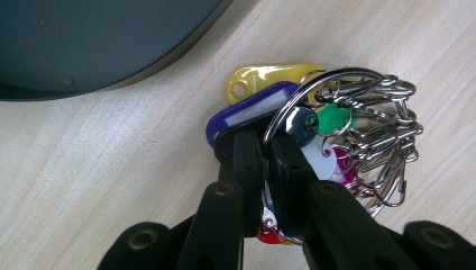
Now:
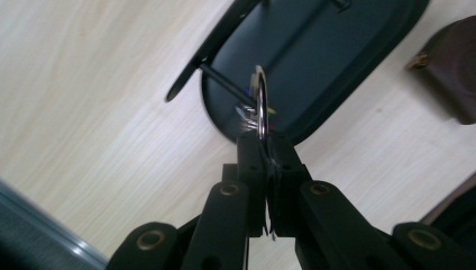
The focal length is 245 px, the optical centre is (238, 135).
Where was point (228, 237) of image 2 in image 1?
on the gripper
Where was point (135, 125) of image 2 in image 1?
out of view
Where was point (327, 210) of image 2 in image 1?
on the gripper
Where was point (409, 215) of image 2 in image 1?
hidden
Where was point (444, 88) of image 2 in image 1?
out of view
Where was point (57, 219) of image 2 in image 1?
out of view
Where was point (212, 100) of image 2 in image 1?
out of view
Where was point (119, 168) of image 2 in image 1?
out of view
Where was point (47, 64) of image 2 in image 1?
out of view
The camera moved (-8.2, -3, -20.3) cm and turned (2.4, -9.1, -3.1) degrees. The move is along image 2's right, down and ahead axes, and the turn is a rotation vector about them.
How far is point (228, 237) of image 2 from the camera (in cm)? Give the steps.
In image 1: it moves with the camera, so can't triangulate
Estimated depth ≈ 5.3 cm
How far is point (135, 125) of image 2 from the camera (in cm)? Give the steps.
In image 1: out of view, so can't triangulate
Estimated depth ≈ 31.1 cm
